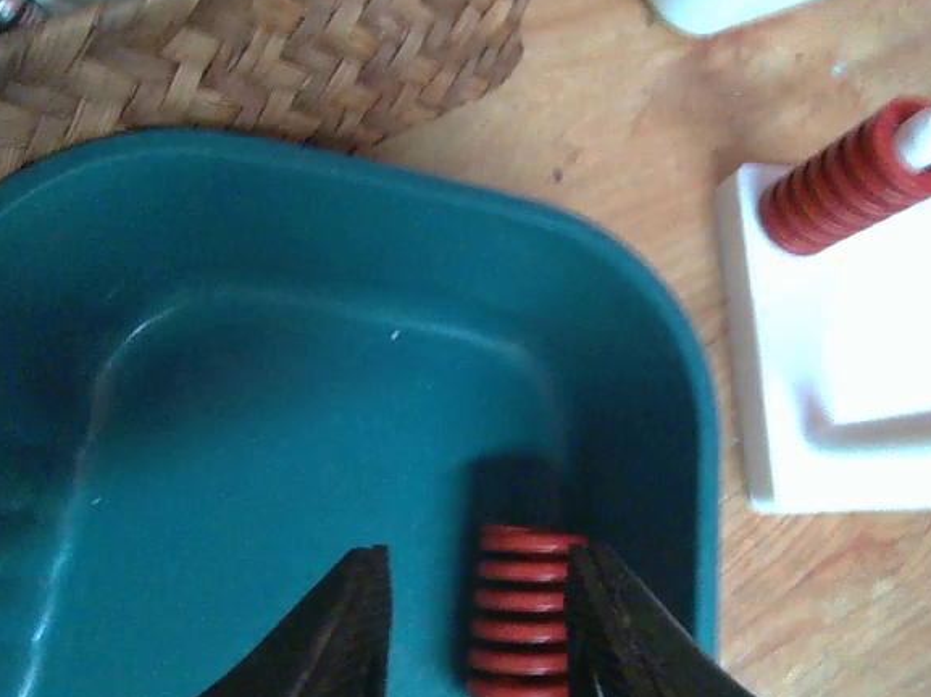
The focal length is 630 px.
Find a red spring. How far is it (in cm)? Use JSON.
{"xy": [855, 183], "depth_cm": 18.2}
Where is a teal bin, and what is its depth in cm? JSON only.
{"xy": [239, 360], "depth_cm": 18.1}
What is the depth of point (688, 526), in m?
0.14
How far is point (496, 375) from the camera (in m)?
0.20
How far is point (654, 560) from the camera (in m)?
0.15
